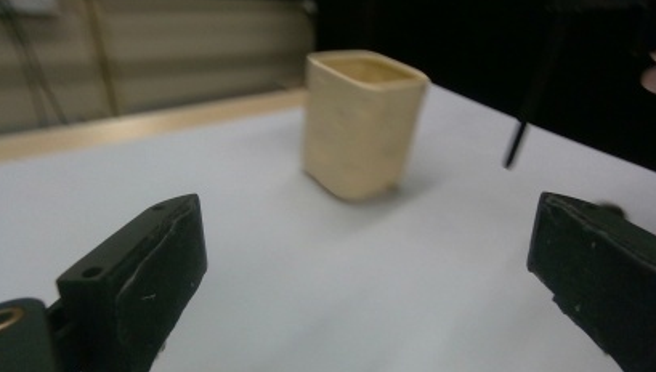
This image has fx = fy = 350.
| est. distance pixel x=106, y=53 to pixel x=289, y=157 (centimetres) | 122.1 |
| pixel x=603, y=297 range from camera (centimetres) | 6.9 |
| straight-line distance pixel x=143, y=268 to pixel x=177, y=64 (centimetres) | 154.3 |
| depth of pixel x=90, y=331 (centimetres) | 5.8 |
